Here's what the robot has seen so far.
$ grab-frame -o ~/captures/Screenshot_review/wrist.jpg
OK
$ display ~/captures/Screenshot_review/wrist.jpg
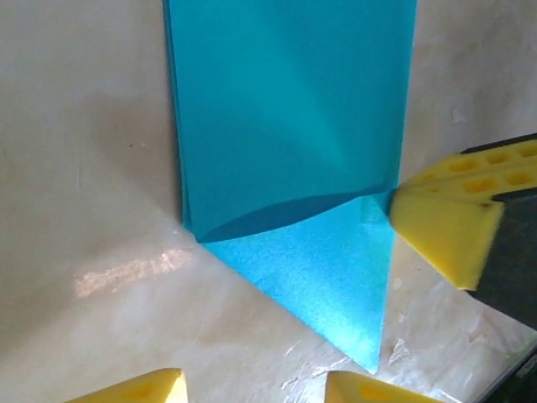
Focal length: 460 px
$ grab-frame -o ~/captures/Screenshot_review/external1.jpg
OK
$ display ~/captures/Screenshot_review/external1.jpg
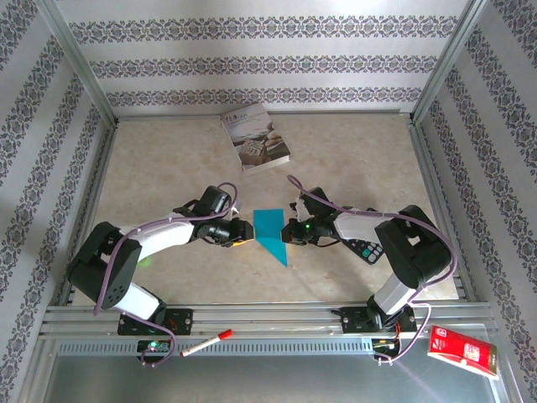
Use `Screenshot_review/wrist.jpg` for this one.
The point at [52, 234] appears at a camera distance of ten centimetres.
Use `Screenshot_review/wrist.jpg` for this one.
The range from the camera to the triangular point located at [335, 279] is seventeen centimetres.
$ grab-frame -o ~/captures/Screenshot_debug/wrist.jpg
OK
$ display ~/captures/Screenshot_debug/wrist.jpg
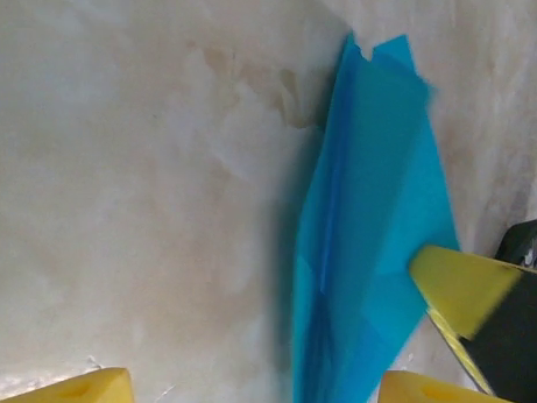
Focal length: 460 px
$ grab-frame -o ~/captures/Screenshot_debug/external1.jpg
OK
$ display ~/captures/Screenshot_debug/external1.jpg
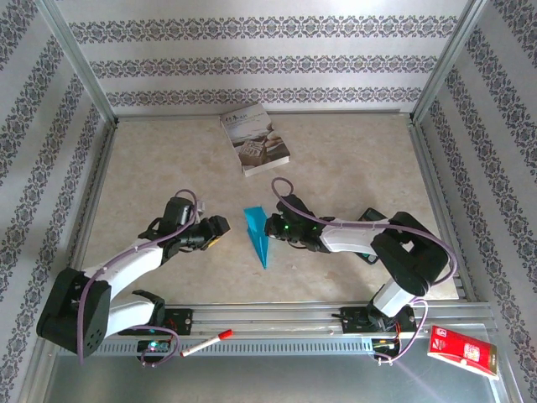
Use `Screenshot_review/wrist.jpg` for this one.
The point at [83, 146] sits ten centimetres from the camera.
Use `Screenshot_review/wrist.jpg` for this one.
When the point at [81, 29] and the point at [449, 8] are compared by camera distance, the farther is the point at [449, 8].
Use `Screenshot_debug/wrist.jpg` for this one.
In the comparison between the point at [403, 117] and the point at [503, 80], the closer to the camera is the point at [403, 117].
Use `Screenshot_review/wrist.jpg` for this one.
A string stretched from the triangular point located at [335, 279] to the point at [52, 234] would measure eleven centimetres.
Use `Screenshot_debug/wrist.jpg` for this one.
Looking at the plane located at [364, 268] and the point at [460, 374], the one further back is the point at [460, 374].
